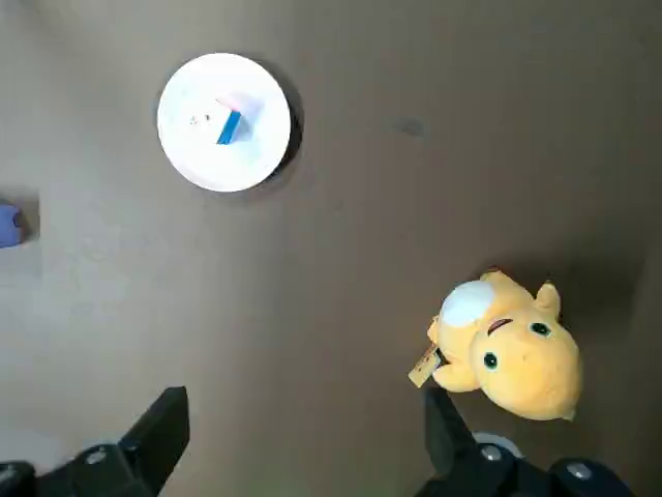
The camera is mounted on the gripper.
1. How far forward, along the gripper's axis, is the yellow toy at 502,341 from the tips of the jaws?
10.2 inches.
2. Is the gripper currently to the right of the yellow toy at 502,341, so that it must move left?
No.
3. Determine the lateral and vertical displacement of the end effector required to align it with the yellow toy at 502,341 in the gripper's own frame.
Right 7.3 inches, down 2.8 inches.
